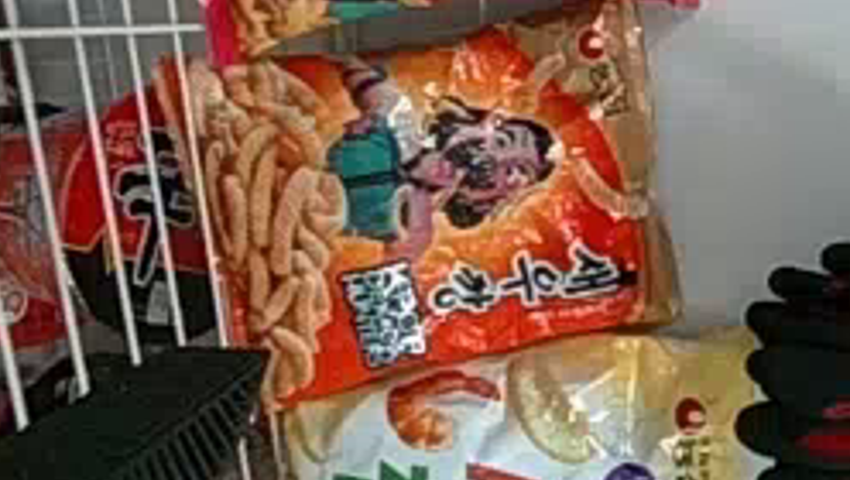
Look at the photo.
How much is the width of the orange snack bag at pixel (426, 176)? 19.8 cm.
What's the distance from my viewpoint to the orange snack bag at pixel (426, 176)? 33.1 cm.
